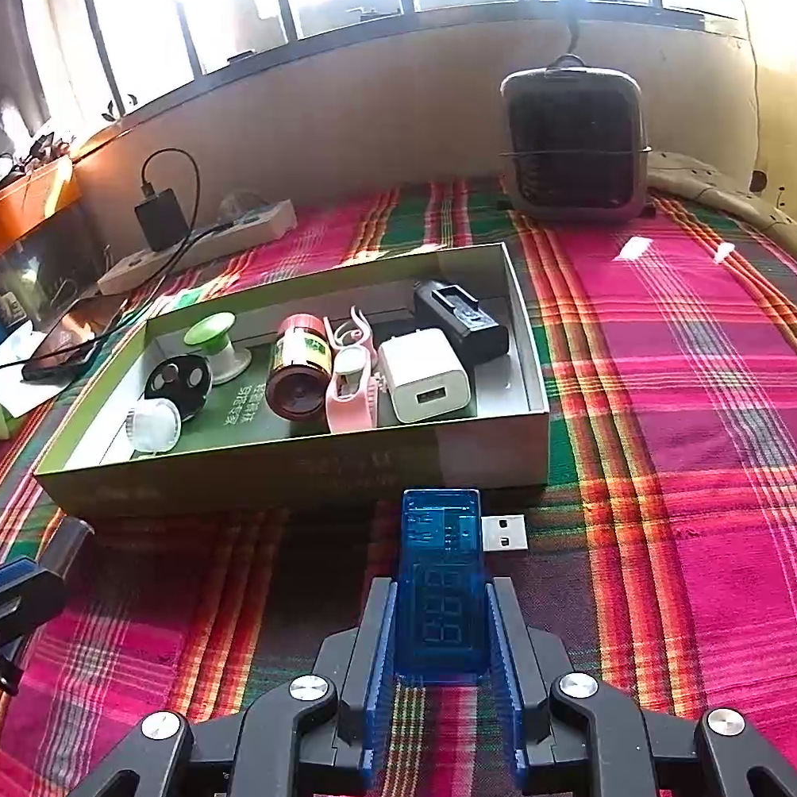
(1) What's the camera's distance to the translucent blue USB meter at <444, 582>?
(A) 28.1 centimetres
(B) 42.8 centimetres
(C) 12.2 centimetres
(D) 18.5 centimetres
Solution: (C)
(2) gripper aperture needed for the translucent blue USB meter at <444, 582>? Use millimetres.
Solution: 22 millimetres.
